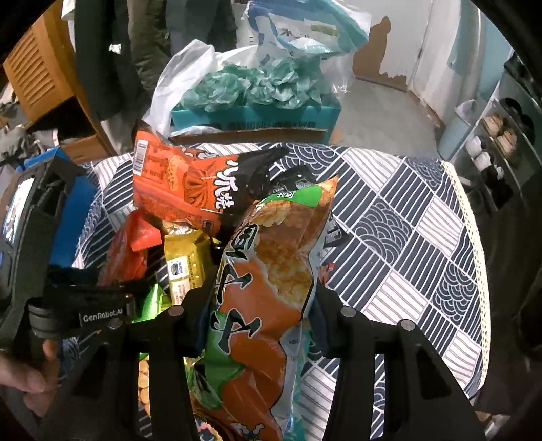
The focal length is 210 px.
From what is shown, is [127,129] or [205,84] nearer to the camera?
[205,84]

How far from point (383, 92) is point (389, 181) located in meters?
1.386

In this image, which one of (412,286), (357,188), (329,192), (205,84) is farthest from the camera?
(205,84)

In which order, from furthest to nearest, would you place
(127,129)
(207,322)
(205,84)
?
(127,129) > (205,84) > (207,322)

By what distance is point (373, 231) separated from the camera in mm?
239

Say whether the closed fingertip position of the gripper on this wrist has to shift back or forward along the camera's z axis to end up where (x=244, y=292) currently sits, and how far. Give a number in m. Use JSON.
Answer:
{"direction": "back", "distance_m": 0.045}

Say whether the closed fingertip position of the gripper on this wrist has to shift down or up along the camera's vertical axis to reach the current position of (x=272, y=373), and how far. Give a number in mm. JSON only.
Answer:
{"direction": "down", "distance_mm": 27}

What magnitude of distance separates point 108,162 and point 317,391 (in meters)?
0.446

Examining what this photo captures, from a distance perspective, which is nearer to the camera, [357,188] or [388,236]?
[388,236]

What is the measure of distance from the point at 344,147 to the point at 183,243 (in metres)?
0.248

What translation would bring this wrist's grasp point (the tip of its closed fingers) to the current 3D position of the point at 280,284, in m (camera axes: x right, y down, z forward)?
(0.007, -0.009, -0.044)

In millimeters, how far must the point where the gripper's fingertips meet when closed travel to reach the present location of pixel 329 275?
120

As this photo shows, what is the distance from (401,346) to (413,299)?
0.204 m

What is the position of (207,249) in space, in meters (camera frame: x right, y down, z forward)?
(-0.047, 0.025, 0.173)

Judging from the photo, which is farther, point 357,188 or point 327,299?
point 357,188

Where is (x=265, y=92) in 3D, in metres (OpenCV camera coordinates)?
(0.006, -0.224, 0.320)

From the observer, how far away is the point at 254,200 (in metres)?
0.156

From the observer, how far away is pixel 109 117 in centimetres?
40.7

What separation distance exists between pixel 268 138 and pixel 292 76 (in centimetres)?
15.4

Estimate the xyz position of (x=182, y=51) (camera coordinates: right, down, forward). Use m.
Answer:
(-0.165, -0.344, 0.302)

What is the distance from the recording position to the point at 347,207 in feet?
0.823

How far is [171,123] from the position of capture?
370 millimetres

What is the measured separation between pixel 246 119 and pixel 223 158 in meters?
0.264

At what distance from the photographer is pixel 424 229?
9.08 inches

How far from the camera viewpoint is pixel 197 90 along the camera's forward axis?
0.336m

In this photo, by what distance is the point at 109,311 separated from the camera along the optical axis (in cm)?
10.3

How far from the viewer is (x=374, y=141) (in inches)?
33.52
